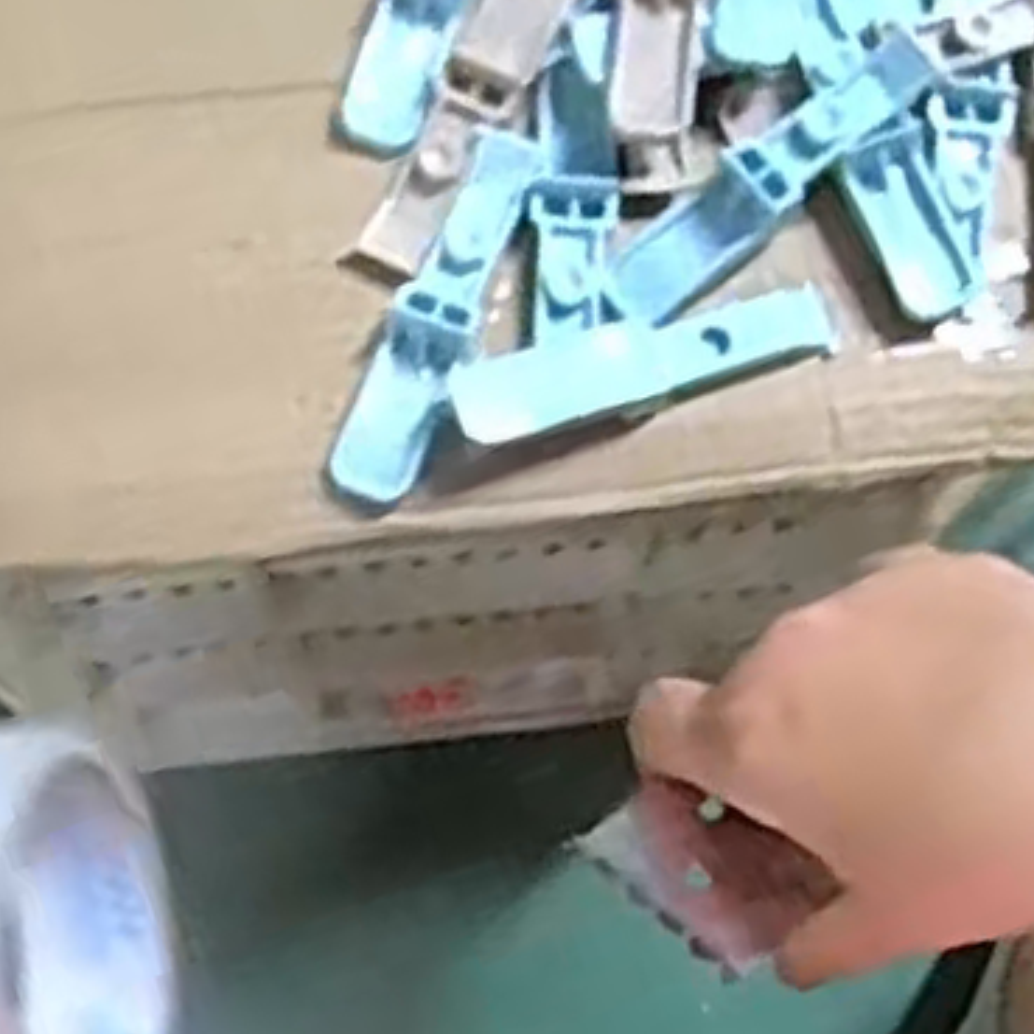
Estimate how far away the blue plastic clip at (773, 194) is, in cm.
44.6
